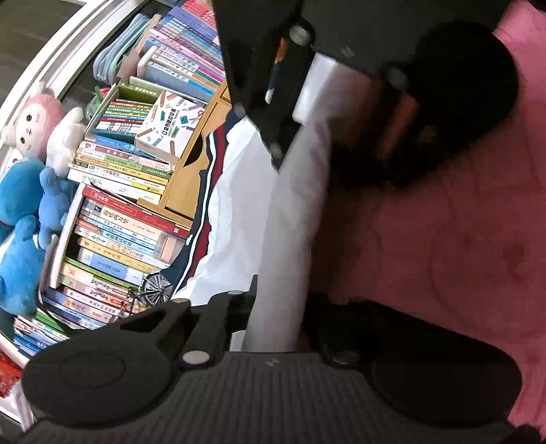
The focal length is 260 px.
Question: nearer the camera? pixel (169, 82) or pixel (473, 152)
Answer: Of pixel (169, 82) and pixel (473, 152), the lower depth value goes to pixel (473, 152).

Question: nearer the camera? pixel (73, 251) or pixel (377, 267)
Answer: Of pixel (73, 251) and pixel (377, 267), the lower depth value goes to pixel (377, 267).

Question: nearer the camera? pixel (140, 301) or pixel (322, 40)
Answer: Of pixel (140, 301) and pixel (322, 40), the lower depth value goes to pixel (322, 40).

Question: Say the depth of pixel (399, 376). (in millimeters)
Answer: The z-distance from the camera to pixel (399, 376) is 49mm.

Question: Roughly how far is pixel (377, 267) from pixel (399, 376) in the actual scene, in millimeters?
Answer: The straight-line distance between pixel (377, 267) and pixel (399, 376) is 74mm.

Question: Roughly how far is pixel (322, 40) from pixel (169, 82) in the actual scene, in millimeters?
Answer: The distance separating pixel (322, 40) and pixel (169, 82) is roughly 497mm.

